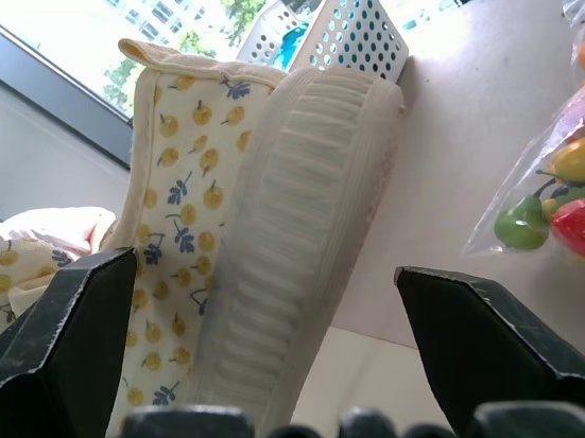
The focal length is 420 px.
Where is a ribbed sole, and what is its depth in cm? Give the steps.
Location: (312, 175)
Edge pixels: (226, 223), (351, 268)
Apparent size = √((351 - 226)² + (268 - 223)²) = 133 px
True size ≈ 3.1 cm
Distance from the camera = focal length · true size / apparent size = 420 · 3.1 / 133 = 9.8 cm
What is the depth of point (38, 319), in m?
0.06
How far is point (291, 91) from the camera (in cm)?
10.1
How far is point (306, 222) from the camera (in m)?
0.09
